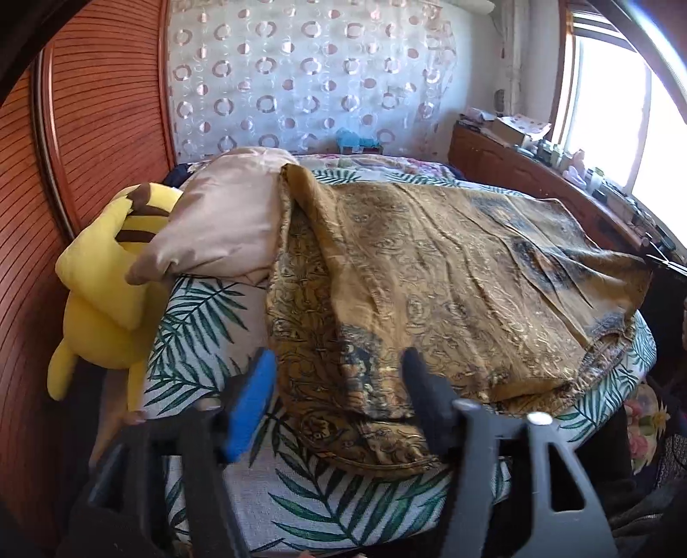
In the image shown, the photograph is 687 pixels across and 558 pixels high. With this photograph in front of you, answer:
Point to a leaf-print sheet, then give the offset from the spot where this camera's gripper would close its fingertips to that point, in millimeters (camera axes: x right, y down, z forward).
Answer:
[344, 494], offset (4, 73, -21)

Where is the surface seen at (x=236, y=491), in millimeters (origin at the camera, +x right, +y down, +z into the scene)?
(-53, 107, 103)

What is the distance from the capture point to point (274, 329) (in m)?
0.17

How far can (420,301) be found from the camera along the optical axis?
0.19m

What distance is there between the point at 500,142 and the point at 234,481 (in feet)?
6.95

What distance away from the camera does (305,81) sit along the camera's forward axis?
57.88 inches

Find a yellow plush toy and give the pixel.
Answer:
[103,296]

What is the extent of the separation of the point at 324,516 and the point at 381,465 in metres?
0.04

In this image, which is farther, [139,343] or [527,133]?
[527,133]

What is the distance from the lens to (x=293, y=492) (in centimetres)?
10.8

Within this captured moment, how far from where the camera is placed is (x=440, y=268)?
225mm

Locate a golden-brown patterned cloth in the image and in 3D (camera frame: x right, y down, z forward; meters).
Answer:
(430, 275), at (0.079, -0.012, 0.215)

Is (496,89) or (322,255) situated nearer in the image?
(322,255)

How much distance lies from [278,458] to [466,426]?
10.5cm

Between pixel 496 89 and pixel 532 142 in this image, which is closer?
pixel 532 142

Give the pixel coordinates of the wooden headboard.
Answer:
(107, 107)

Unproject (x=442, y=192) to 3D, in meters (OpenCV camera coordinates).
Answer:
(0.159, -0.147, 0.362)

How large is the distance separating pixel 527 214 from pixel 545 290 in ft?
0.72

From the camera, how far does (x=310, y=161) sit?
1172 millimetres

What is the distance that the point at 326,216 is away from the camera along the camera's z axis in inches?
10.02

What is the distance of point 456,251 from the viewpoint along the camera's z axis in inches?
9.93
